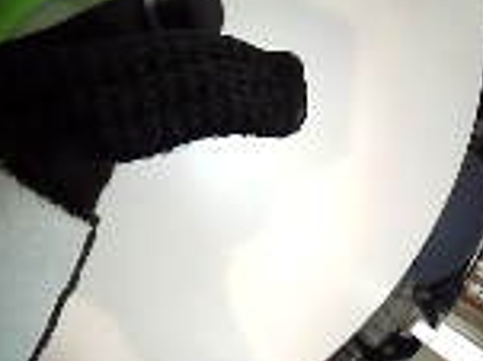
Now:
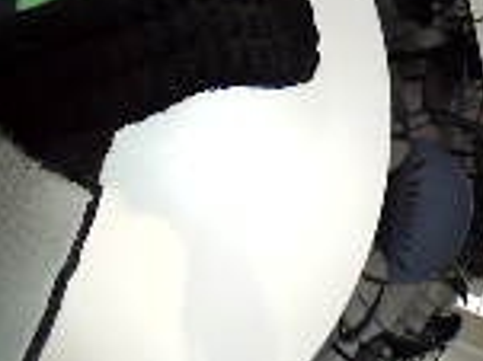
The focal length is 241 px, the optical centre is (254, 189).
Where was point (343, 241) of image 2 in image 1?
[438, 193]
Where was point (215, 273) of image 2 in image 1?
[393, 165]
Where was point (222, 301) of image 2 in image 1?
[382, 203]
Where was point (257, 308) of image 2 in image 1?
[390, 227]
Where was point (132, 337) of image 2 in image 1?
[312, 214]
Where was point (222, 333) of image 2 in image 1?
[363, 245]
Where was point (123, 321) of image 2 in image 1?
[318, 183]
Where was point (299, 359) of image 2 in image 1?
[369, 310]
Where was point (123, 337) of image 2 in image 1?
[304, 210]
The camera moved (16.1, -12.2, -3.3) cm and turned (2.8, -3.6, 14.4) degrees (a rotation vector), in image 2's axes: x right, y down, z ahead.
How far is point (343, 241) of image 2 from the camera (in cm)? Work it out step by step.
In image 1: (438, 193)
Lens distortion: too large to triangulate
Depth ≈ 31.6 cm
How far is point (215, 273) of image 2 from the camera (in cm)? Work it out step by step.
In image 1: (393, 165)
Lens distortion: too large to triangulate
Depth ≈ 21.8 cm
